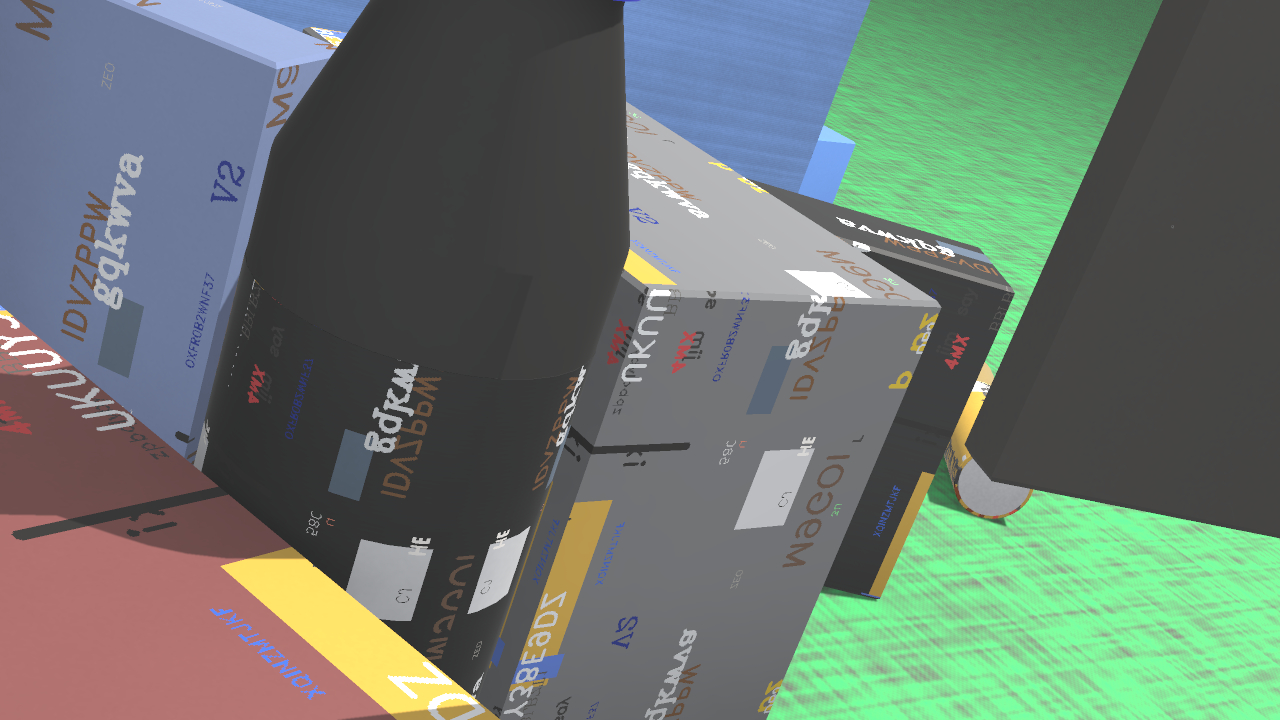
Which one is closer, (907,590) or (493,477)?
(493,477)

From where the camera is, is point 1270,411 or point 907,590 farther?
point 907,590

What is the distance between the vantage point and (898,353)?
257 mm

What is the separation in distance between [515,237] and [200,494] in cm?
5.0

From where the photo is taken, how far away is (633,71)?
41.1cm

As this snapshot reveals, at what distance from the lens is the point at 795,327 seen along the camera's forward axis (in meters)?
0.238

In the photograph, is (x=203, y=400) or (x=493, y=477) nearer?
(x=493, y=477)

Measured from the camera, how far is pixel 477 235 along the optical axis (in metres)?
0.173

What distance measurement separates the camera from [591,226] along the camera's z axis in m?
0.182

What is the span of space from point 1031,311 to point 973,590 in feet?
0.659

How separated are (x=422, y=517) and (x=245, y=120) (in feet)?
0.320

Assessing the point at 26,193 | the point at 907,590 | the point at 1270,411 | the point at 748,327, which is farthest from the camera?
the point at 907,590

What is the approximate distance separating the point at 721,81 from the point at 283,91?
7.52 inches

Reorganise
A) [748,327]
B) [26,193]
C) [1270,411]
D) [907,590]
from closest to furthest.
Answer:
[1270,411], [748,327], [26,193], [907,590]

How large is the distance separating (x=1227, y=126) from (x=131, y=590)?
0.422 feet

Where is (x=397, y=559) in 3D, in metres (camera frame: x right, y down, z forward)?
(-0.029, 0.024, 0.188)

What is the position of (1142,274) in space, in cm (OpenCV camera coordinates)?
(5.7, -1.0, 17.6)

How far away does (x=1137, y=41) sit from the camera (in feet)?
6.572

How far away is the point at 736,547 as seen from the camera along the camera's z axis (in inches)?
10.09

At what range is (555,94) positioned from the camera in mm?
175

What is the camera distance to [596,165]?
0.181 m

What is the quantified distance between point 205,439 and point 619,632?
0.081 metres

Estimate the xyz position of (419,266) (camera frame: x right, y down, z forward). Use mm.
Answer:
(-25, -10, 173)
